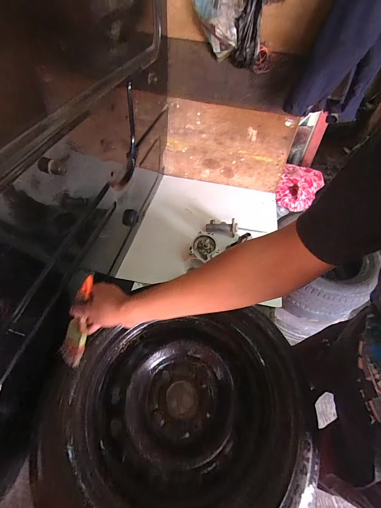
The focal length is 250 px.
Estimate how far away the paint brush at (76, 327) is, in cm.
49.0
